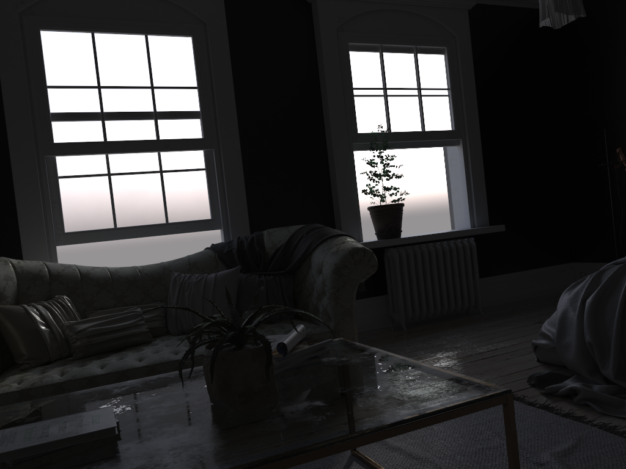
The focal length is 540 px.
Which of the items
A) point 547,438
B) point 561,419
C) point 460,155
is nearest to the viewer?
point 547,438

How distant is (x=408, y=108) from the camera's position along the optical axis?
5.71m

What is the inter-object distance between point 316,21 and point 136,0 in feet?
5.54

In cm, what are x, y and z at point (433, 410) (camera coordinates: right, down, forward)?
(33, 45, 148)

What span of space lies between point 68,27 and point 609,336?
4.50 m

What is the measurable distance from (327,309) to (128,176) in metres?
2.18

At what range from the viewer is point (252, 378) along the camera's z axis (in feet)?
5.28

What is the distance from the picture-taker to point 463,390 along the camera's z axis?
1.61m

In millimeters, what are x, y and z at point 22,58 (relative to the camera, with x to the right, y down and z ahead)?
(-2259, -1455, 4212)

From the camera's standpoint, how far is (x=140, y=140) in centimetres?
459

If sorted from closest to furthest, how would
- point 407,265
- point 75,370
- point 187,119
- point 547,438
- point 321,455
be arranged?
point 321,455 → point 547,438 → point 75,370 → point 187,119 → point 407,265

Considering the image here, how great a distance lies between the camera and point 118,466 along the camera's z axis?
1.32 metres

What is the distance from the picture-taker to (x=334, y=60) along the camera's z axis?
5.31 metres

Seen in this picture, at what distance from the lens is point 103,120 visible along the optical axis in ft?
14.7

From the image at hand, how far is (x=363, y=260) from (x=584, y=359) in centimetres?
145

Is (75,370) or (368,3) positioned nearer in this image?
(75,370)

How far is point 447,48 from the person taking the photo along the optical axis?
590 cm

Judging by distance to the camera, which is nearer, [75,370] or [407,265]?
[75,370]

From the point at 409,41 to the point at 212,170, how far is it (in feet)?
8.40

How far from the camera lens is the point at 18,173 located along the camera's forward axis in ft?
13.7

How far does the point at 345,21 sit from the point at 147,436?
480 cm

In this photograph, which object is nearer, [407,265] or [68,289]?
[68,289]

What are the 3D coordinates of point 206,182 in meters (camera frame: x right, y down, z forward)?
(-0.96, -0.57, 4.89)
